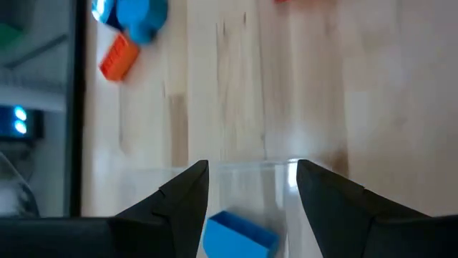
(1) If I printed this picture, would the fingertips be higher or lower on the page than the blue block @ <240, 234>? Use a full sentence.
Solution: The fingertips are higher in the picture.
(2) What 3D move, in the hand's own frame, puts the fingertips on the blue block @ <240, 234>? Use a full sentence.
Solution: Along the gripper's own axes, the blue block @ <240, 234> is offset from the fingertips by 0.1in to the left, 3.9in down and 2.5in forward.
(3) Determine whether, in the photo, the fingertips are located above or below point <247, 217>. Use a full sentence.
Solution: The fingertips appear above point <247, 217> in the photo.
